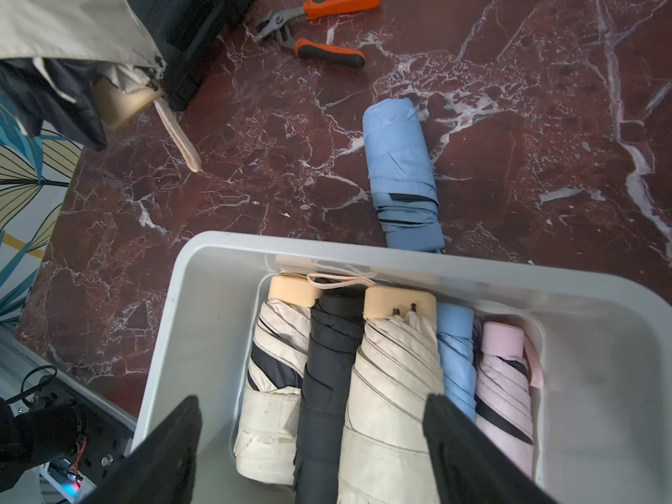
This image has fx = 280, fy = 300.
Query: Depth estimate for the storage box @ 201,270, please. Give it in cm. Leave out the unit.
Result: 22.1
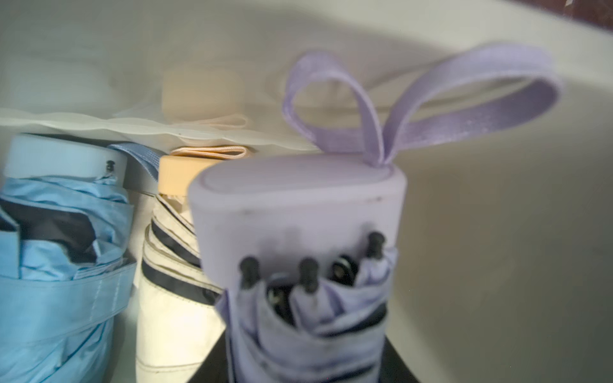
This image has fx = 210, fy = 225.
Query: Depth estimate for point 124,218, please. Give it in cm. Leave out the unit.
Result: 13.5
